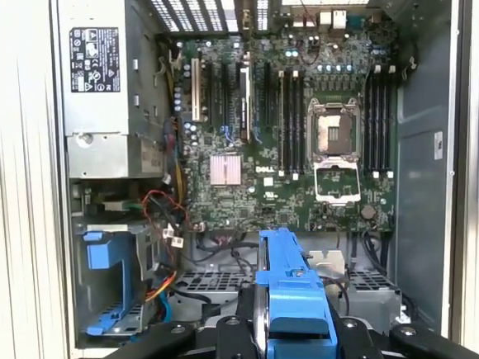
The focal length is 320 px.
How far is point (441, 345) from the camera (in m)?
0.09
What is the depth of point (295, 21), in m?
0.44
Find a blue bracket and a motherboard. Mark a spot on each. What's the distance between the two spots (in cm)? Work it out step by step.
Blue bracket: pixel (301, 354), depth ≈ 9.0 cm
Motherboard: pixel (285, 113), depth ≈ 46.7 cm
Gap in the image plane ≈ 17.0 cm
Depth gap = 46.7 − 9.0 = 37.7 cm
Distance = √(gap in the image plane² + depth gap²) = √(17.0² + 37.7²) = 41.4 cm
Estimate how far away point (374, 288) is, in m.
0.42
